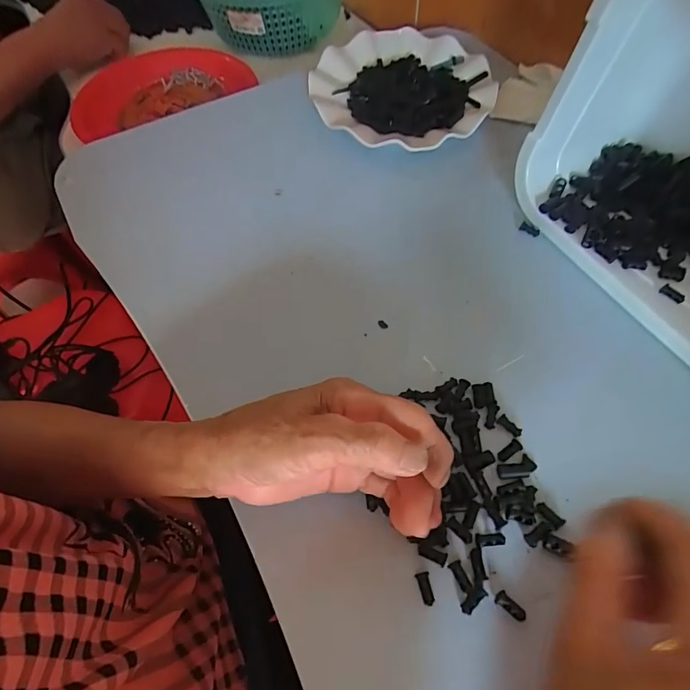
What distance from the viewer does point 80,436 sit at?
27.3cm

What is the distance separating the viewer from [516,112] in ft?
1.500

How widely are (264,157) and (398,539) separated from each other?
14.96 inches

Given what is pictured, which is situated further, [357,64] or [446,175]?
[357,64]

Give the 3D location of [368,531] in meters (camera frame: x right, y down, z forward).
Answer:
(0.014, 0.111, 0.265)

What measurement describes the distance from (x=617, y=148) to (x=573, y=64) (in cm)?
12.1

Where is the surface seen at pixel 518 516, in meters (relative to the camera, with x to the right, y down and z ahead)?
(0.103, 0.102, 0.263)

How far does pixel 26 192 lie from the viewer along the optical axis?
74.1 centimetres

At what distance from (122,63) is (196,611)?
0.724 m

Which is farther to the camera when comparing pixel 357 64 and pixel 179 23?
pixel 179 23

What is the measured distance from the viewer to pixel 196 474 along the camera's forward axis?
0.761 feet

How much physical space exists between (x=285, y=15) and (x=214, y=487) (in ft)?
2.085

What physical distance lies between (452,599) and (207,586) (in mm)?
211

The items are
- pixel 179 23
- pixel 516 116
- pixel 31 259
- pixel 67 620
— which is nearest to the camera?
pixel 67 620

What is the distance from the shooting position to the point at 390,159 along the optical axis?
0.410 metres

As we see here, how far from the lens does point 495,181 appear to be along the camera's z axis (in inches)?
15.44

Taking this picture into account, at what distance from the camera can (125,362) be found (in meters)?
0.603

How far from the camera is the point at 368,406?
233 mm

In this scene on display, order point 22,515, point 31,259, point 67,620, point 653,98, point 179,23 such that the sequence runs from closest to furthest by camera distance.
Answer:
1. point 67,620
2. point 22,515
3. point 653,98
4. point 179,23
5. point 31,259

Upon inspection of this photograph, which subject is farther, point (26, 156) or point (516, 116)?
point (26, 156)

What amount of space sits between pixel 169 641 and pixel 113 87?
2.380 ft

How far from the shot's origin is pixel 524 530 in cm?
26.0

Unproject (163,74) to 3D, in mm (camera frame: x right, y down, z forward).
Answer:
(-275, -409, 672)
